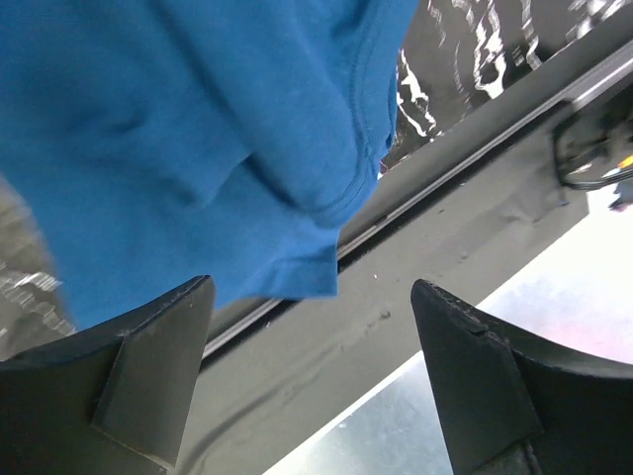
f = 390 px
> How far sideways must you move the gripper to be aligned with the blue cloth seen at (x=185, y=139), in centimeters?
4.6cm left
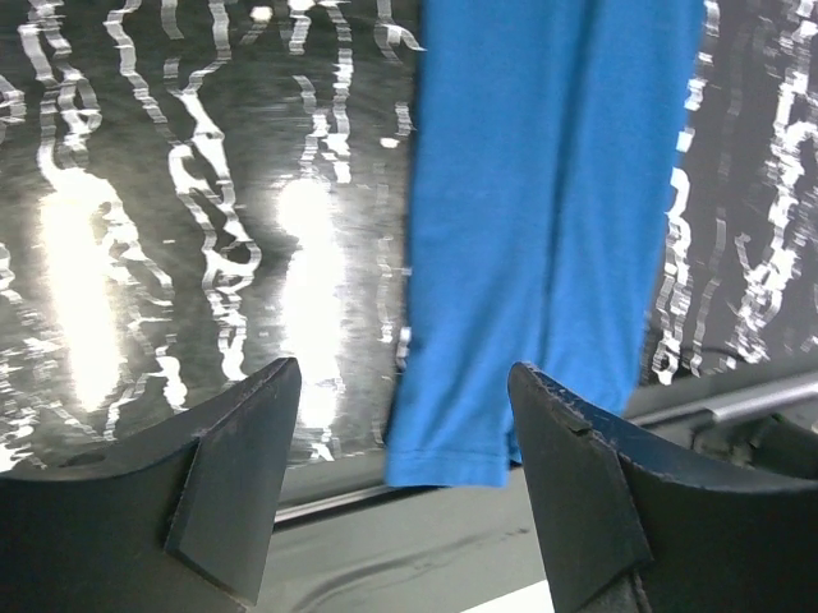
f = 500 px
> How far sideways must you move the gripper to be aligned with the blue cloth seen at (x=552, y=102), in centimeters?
9.0cm right
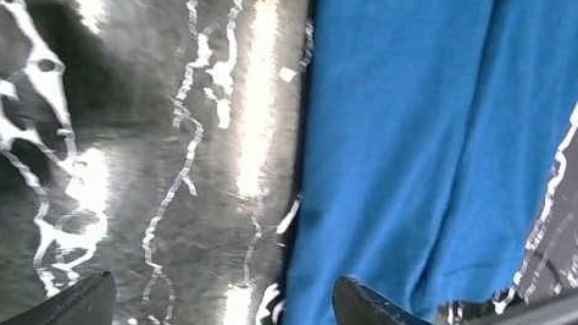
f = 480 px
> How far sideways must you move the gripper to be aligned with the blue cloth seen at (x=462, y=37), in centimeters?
11.4cm right
